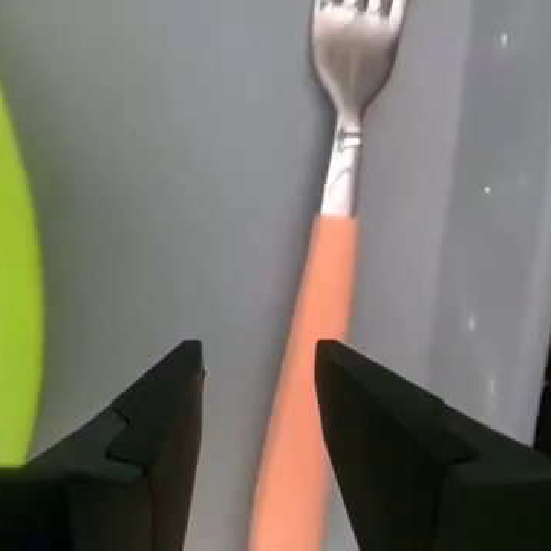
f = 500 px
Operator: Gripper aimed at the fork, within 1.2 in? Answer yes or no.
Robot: No
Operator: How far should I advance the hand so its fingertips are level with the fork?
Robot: ~1.5 in
